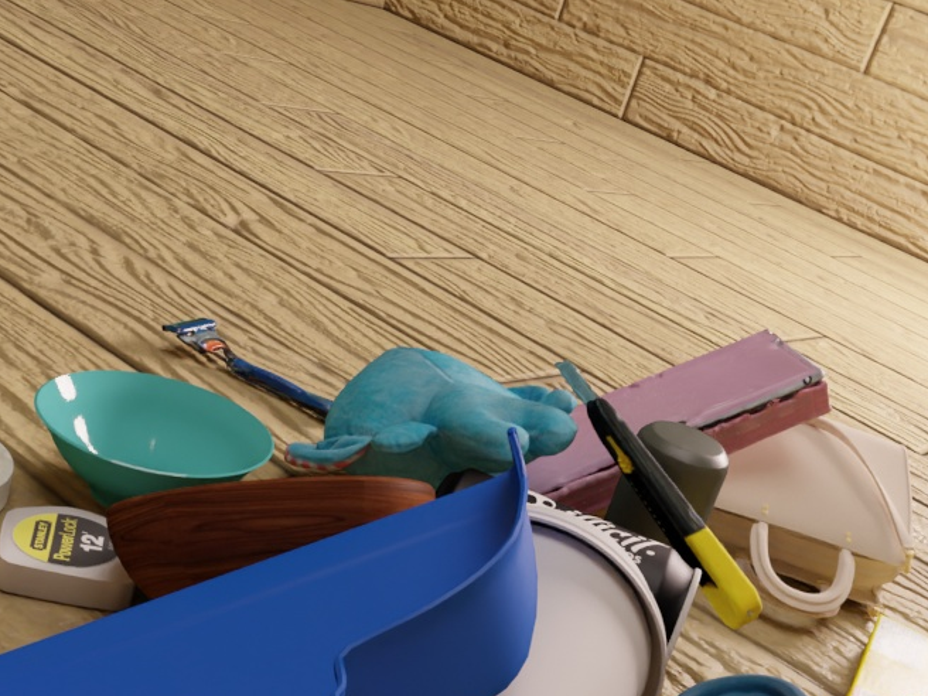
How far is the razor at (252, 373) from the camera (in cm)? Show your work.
Opposite edges: (182, 321), (326, 414)
Actual span across the line of sight ≈ 11.8 cm
Span in the image = √((326 − 182)² + (414 − 321)²) = 171 px
Focal length ≈ 1300 px
Depth = focal length × actual span ÷ span in the image = 1300 × 11.8 ÷ 171 = 89.7 cm
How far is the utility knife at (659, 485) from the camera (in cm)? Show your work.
Opposite edges: (567, 360), (750, 622)
Actual span across the line of sight ≈ 18.3 cm
Span in the image = √((750 − 567)² + (622 − 360)²) = 320 px
Depth = focal length × actual span ÷ span in the image = 1300 × 18.3 ÷ 320 = 74.3 cm
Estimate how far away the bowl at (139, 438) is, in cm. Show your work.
Opposite edges: (59, 452), (251, 413)
Actual span across the line of sight ≈ 10.6 cm
Span in the image = √((251 − 59)² + (452 − 413)²) = 196 px
Depth = focal length × actual span ÷ span in the image = 1300 × 10.6 ÷ 196 = 70.3 cm
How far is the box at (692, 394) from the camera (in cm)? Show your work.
Opposite edges: (530, 486), (813, 361)
Actual span across the line of sight ≈ 21.0 cm
Span in the image = √((813 − 530)² + (486 − 361)²) = 309 px
Depth = focal length × actual span ÷ span in the image = 1300 × 21.0 ÷ 309 = 88.3 cm
